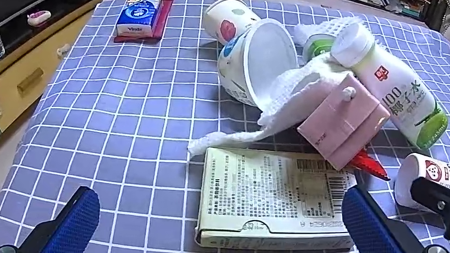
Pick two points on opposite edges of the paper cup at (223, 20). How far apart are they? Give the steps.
True span ≈ 6.4 cm
Opposite edges: (206, 33), (245, 4)
Apparent span = √((245 - 206)² + (33 - 4)²) = 49 px
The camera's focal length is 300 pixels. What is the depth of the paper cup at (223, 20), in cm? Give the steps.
Distance from the camera = focal length × true span / apparent span = 300 × 6.4 / 49 = 39.2 cm
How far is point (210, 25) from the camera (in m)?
0.373
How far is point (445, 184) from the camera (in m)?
0.191
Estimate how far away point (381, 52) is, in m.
0.236
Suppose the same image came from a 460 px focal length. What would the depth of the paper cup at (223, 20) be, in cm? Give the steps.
Distance from the camera = focal length × true span / apparent span = 460 × 6.4 / 49 = 60.1 cm
